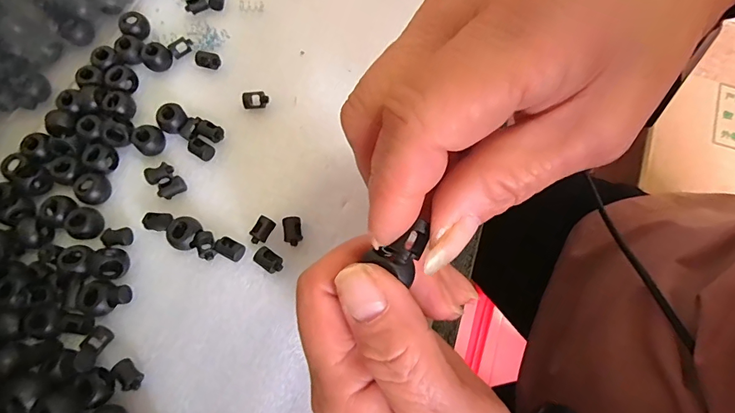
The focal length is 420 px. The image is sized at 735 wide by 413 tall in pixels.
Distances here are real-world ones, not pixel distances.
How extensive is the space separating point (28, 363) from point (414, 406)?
187 mm

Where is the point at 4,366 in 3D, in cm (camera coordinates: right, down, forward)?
(-16.6, 7.3, 19.2)

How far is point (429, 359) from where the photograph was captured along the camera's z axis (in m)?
0.122

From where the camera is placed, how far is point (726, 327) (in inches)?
8.94

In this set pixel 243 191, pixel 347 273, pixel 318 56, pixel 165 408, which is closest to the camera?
pixel 347 273

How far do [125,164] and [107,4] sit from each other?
11.7cm

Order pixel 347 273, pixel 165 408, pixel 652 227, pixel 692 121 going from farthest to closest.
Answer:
pixel 692 121
pixel 652 227
pixel 165 408
pixel 347 273

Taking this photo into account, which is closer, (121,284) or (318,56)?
(121,284)

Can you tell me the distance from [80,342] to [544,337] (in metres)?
0.324

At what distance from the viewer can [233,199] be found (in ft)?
0.761

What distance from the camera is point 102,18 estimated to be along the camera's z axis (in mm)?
274

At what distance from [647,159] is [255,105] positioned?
18.64 inches

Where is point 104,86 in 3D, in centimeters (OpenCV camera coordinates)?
(-15.7, -7.2, 25.2)

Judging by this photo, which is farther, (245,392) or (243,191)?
(243,191)

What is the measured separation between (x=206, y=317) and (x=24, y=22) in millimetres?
219

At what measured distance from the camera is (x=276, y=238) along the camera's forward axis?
21.9 centimetres

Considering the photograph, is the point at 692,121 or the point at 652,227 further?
the point at 692,121

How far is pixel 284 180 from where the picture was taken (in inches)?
9.35

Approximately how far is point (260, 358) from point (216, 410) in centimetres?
2.9

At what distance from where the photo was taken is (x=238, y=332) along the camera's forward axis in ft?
0.684

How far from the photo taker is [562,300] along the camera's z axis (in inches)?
13.85

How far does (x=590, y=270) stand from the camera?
0.341m

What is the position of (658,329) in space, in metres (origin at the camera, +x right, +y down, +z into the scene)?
(0.181, 0.076, 0.261)
